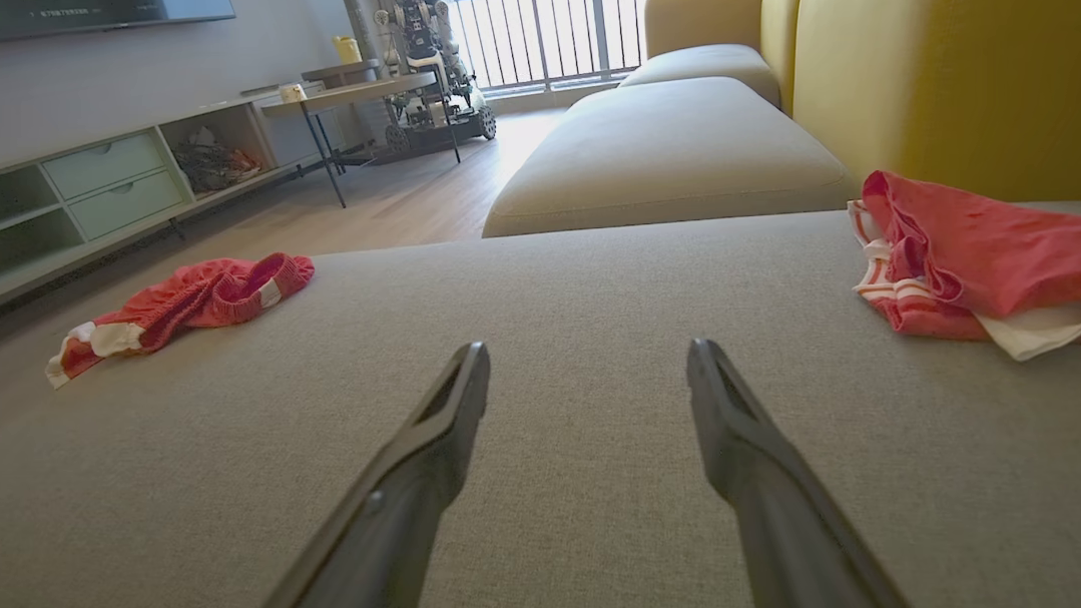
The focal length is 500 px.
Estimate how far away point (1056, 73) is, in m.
0.50
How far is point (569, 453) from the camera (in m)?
0.25
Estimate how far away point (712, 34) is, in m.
2.58
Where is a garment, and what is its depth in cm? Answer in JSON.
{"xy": [215, 291], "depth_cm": 45.9}
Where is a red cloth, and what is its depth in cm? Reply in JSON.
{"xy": [1008, 259], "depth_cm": 29.5}
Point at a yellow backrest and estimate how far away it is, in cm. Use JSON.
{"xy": [1008, 54], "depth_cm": 51.0}
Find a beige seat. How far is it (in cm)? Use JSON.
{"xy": [679, 151], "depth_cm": 83.5}
